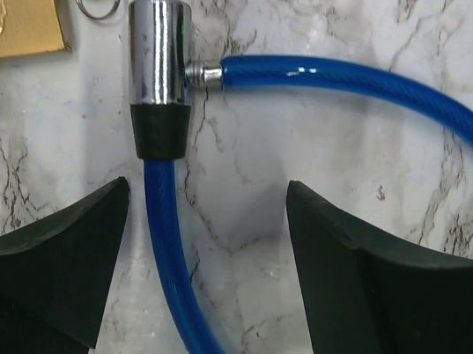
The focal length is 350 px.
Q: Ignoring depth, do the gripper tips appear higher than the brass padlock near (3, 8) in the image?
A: no
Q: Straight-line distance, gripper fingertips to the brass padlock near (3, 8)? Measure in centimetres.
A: 10.7
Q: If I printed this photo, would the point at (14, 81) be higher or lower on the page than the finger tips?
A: higher
